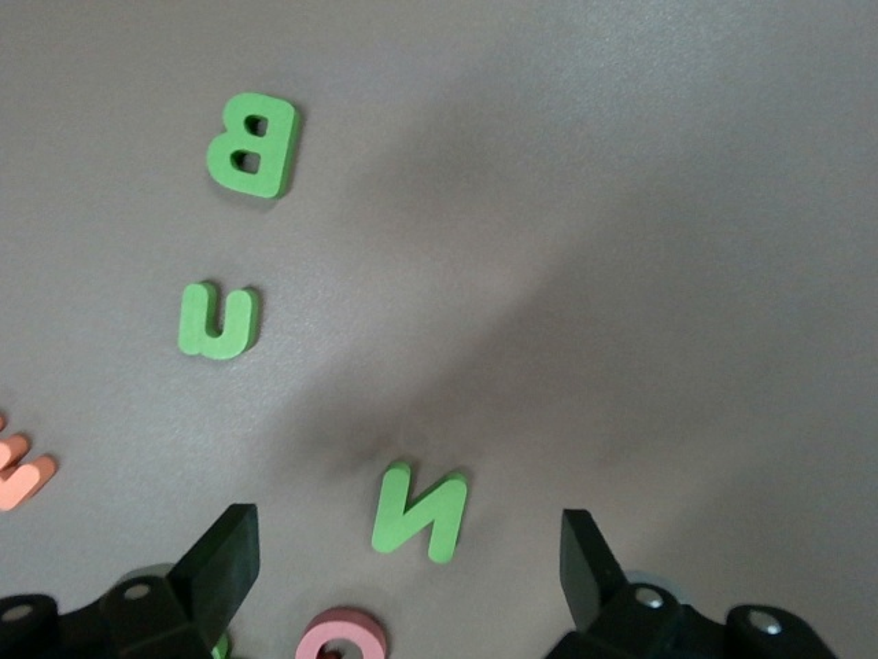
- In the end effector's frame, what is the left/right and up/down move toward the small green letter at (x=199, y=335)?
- left: 0.071 m, up: 0.061 m
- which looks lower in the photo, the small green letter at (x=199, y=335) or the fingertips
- the fingertips
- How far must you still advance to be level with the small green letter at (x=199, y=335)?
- 0.018 m
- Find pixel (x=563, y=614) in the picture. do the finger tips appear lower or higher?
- higher
